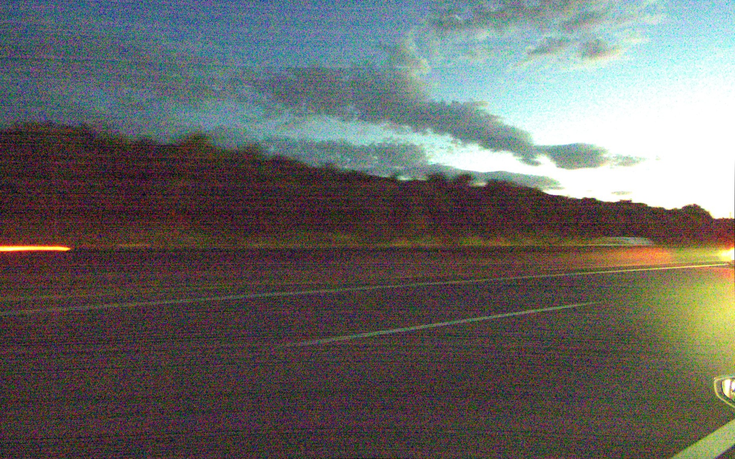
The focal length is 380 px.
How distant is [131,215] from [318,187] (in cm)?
1658

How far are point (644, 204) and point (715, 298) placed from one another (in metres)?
84.4

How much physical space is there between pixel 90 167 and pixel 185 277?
98.3ft

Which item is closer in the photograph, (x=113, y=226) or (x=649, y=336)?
(x=649, y=336)

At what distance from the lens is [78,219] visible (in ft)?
92.8

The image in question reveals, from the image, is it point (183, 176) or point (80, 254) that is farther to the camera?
point (183, 176)

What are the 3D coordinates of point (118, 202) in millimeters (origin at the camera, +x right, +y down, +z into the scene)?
(-19405, -2241, 29035)

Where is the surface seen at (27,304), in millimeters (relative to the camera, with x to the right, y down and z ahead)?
(-6157, 1250, 6765)

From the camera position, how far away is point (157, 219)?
3110 cm

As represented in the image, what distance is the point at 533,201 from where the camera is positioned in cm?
5628

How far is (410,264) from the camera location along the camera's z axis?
11.8m

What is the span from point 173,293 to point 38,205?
2643 cm

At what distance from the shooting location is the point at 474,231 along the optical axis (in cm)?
4780

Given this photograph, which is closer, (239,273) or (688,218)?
(239,273)

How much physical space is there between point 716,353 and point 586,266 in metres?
12.6

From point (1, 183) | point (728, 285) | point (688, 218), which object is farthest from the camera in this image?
point (688, 218)

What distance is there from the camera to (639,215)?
68820mm

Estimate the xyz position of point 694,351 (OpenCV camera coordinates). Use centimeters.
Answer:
(423, 150, 491)

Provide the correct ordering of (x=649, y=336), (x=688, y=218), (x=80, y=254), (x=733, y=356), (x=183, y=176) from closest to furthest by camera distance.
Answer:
(x=733, y=356) < (x=649, y=336) < (x=80, y=254) < (x=183, y=176) < (x=688, y=218)

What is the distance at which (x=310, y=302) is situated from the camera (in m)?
7.56

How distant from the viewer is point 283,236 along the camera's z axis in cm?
3377

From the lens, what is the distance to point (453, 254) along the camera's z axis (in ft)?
41.8

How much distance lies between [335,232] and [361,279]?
27191 millimetres
